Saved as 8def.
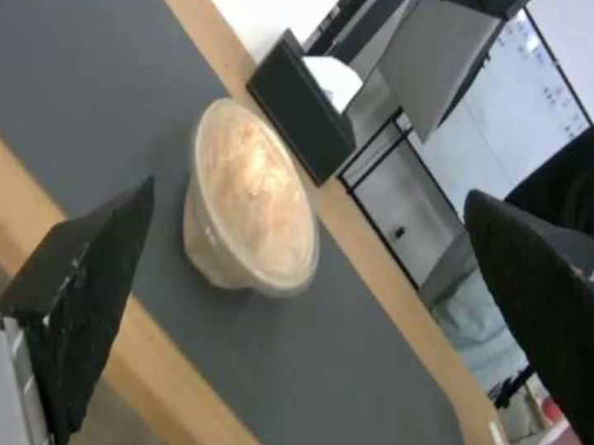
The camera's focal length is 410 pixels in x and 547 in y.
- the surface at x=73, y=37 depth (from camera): 36 centimetres.
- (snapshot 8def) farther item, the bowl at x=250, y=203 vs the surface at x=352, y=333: The surface at x=352, y=333.
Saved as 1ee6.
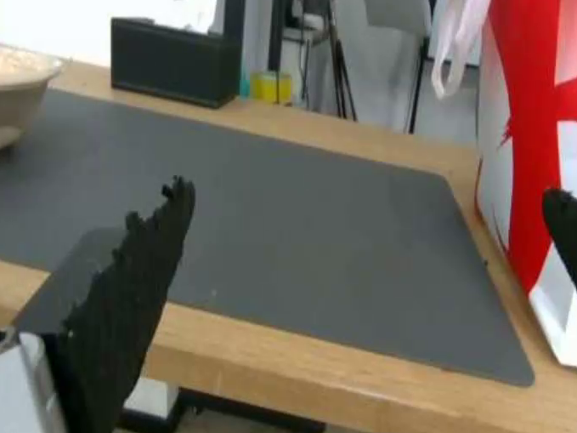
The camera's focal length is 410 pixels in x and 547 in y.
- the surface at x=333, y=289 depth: 35 centimetres.
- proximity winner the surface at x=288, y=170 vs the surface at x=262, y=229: The surface at x=262, y=229.
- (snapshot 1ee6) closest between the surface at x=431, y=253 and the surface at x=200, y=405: The surface at x=431, y=253.
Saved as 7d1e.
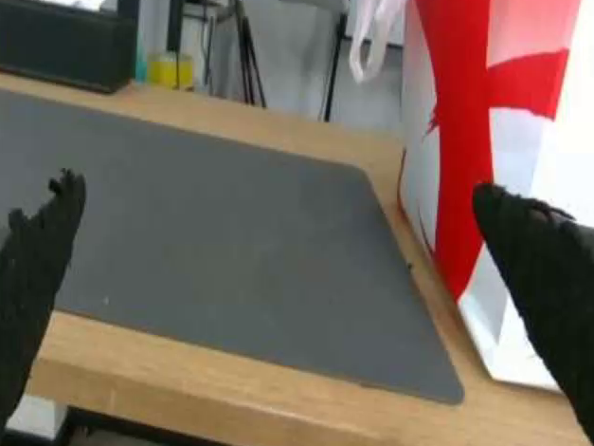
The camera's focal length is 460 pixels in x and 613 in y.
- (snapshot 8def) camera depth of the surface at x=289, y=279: 34 centimetres.
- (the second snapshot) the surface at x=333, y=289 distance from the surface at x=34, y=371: 29 centimetres.
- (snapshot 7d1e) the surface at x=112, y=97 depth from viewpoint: 73 centimetres.
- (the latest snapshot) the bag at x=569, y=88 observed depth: 28 centimetres.
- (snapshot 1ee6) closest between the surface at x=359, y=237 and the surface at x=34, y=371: The surface at x=34, y=371.
